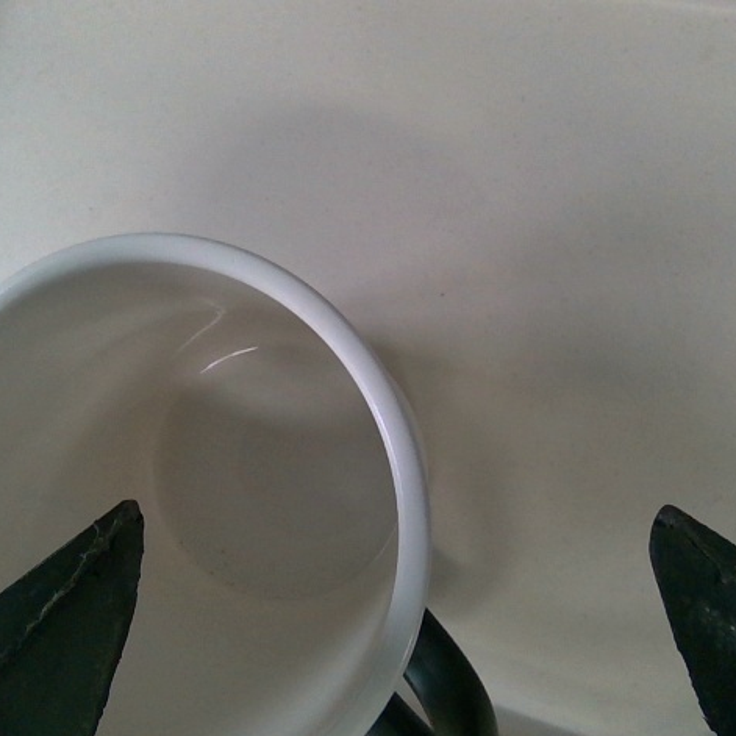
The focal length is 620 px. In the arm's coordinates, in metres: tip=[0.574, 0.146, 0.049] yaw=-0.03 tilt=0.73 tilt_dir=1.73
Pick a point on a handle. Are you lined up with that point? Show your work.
Handle: pixel (397, 725)
Where the gripper would land if lowered straight down: (396, 522)
Error right in the image: about -0.001 m
Error up in the image: about -0.034 m
Image right, in the arm's axes = (cos(yaw), sin(yaw)) = (cos(-0.03), sin(-0.03)) = (1.000, -0.030)
Image up, in the arm's axes = (-sin(yaw), cos(yaw)) = (0.030, 1.000)
Move = error right * image right + error up * image up = -0.001 * (1.000, -0.030) + (-0.034) * (0.030, 1.000) = (-0.002, -0.034) m
New position = tip + move = (0.574, 0.146) + (-0.002, -0.034) = (0.572, 0.112) m
Distance to move = sqrt((-0.002)^2 + (-0.034)^2) = 0.034 m
Lined up (within 0.02 m)? 0.034 >= 0.02, so no
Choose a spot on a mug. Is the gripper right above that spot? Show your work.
Mug: pixel (307, 605)
Where the gripper would land if lowered straight down: (396, 522)
Error right in the image: about -0.031 m
Error up in the image: about -0.026 m
Image right, in the arm's axes = (cos(yaw), sin(yaw)) = (cos(-0.03), sin(-0.03)) = (1.000, -0.030)
Image up, in the arm's axes = (-sin(yaw), cos(yaw)) = (0.030, 1.000)
Move = error right * image right + error up * image up = -0.031 * (1.000, -0.030) + (-0.026) * (0.030, 1.000) = (-0.032, -0.025) m
New position = tip + move = (0.574, 0.146) + (-0.032, -0.025) = (0.542, 0.121) m
Distance to move = sqrt((-0.032)^2 + (-0.025)^2) = 0.041 m
Lined up (within 0.02 m)? 0.041 >= 0.02, so no
